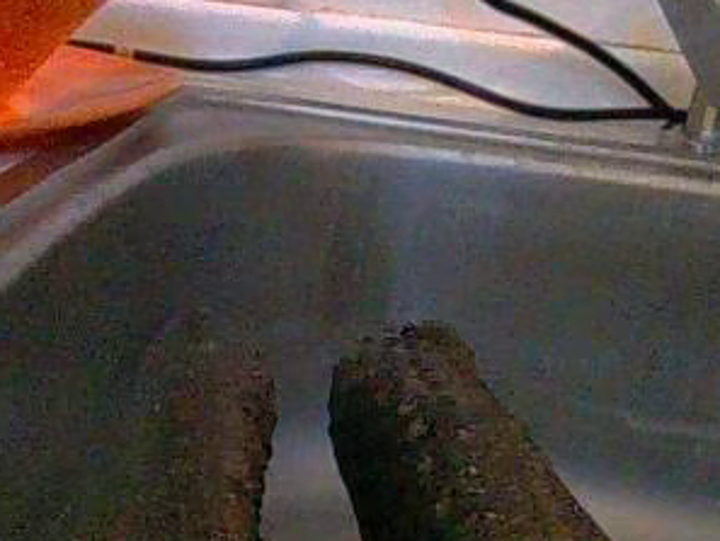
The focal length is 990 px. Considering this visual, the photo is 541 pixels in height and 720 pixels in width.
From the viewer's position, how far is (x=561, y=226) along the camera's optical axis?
437mm

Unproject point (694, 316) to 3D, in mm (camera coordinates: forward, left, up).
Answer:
(442, -143, -20)

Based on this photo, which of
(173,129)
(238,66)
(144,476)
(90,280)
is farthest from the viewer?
(238,66)

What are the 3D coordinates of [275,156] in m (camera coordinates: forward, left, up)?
(0.412, 0.037, 0.048)

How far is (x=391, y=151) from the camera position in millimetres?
431

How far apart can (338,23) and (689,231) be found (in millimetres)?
201

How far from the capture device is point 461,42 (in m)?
0.498

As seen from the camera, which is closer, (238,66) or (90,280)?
(90,280)

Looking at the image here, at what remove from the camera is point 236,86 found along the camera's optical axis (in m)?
0.483

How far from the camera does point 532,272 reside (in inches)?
17.42

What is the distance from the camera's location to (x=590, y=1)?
0.501m

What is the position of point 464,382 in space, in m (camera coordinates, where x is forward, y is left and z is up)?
(0.087, -0.009, -0.010)

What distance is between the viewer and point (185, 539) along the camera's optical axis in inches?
2.54

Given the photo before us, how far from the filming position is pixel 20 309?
0.837 ft

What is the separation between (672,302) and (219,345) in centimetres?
38.1

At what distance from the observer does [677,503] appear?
460 mm

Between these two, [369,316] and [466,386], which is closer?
[466,386]

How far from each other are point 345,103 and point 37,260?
236mm

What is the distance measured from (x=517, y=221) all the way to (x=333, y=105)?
9.9 centimetres

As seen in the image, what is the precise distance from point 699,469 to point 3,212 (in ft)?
1.079

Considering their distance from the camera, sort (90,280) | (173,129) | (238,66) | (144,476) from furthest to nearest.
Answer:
(238,66) > (173,129) > (90,280) > (144,476)

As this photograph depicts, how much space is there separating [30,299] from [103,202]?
67 mm

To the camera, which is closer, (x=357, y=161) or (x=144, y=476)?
(x=144, y=476)
